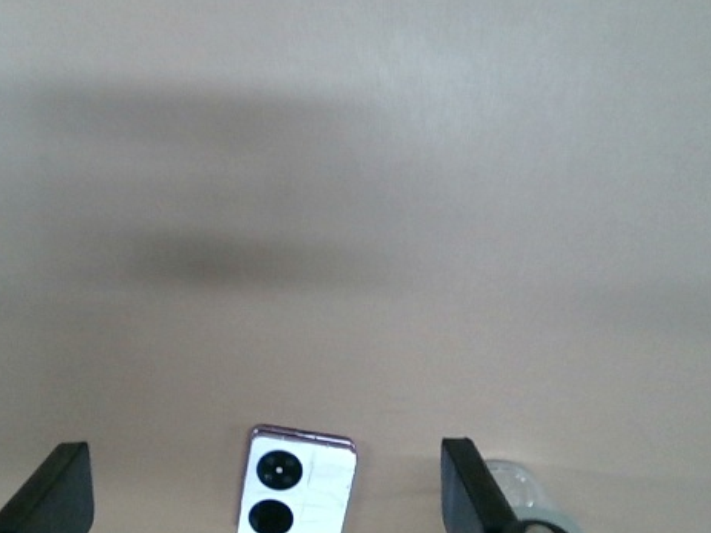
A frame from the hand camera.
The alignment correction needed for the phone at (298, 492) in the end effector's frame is 1 cm to the right and 15 cm down.
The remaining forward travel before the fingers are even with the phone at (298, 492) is 24 cm.
